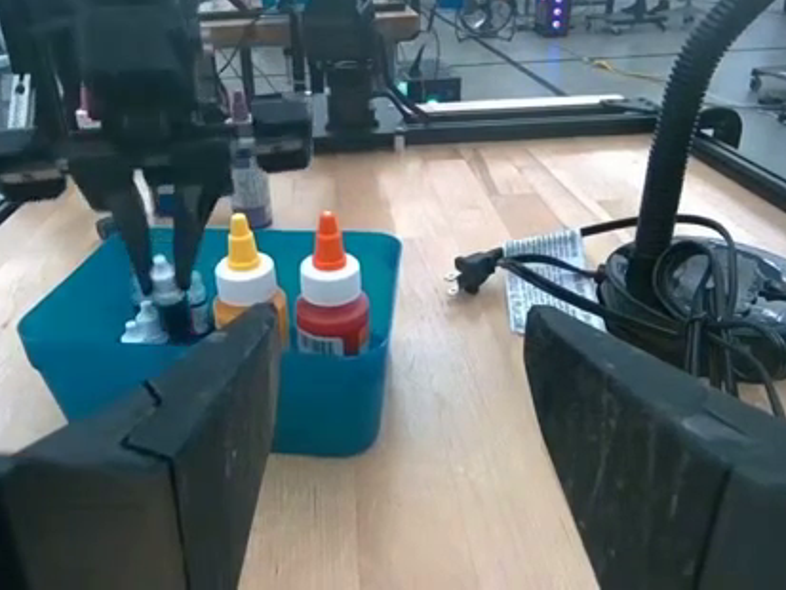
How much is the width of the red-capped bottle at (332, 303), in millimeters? 26 mm
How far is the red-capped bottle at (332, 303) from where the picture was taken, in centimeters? 26.9 cm
